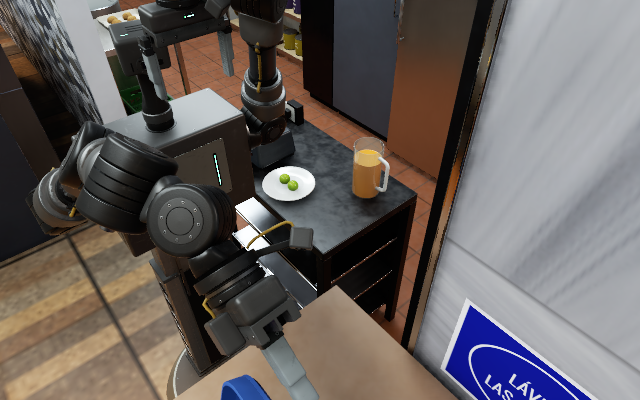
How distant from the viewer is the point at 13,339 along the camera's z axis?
7.504 feet

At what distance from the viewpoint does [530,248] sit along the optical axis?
1.329ft

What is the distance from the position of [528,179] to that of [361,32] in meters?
3.015

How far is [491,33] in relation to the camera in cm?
33.6

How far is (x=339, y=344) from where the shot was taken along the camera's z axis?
2.181 ft

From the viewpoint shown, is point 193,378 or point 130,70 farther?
point 193,378

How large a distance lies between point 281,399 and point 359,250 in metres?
1.294

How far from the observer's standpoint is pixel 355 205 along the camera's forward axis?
1706 millimetres

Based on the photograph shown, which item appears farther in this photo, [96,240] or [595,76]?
[96,240]

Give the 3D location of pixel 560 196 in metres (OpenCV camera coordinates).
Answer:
(0.196, -0.003, 0.358)

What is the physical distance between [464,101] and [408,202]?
1.196 meters

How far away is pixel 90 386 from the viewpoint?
2100 mm

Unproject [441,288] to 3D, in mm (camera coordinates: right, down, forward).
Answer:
(149, 109, 538)

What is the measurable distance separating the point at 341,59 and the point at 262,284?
3275 mm

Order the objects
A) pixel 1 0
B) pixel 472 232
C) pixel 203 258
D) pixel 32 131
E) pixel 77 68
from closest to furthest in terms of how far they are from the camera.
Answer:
pixel 203 258
pixel 472 232
pixel 77 68
pixel 32 131
pixel 1 0

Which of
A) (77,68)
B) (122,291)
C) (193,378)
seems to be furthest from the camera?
(77,68)

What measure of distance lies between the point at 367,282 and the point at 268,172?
0.694 metres

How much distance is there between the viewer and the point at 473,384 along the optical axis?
0.575 m

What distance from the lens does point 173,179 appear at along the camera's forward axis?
0.437 m

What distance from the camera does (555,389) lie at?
460mm

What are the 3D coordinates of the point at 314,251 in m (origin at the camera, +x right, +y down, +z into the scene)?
(-0.020, 0.184, 1.566)

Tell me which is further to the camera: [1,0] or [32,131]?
[1,0]

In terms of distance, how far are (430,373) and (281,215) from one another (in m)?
1.099
